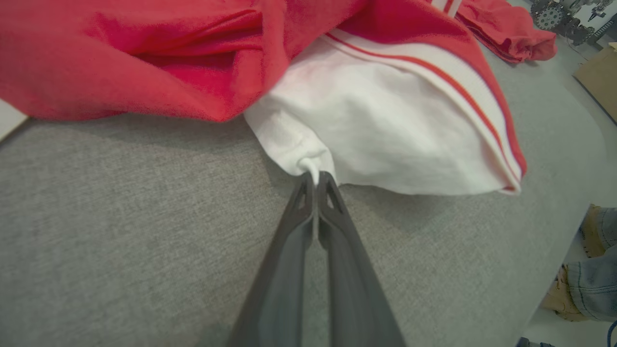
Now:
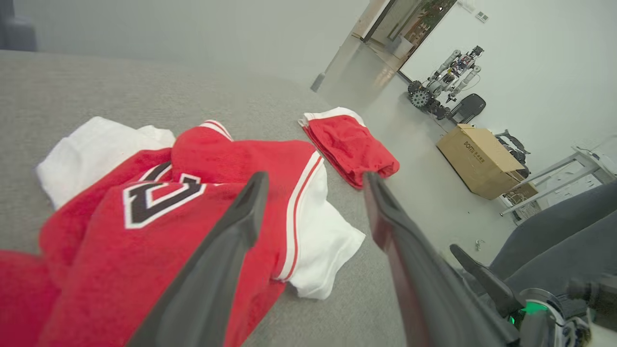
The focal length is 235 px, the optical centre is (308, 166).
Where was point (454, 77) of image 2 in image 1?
out of view
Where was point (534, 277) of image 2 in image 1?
out of view
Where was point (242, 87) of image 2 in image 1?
out of view
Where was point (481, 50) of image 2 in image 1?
out of view
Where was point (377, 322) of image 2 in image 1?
[554, 180]
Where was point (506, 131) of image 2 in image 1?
out of view
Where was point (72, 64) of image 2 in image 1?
out of view
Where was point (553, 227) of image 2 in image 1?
out of view
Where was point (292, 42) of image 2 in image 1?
out of view
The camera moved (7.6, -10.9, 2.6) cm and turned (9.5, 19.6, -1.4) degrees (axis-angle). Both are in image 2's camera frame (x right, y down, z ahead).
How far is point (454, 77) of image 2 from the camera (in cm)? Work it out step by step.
Match in image 1: out of view, so can't triangulate
Depth by eye ≈ 298.8 cm
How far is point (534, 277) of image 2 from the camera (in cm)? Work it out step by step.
Match in image 1: out of view, so can't triangulate
Depth by eye ≈ 44.2 cm
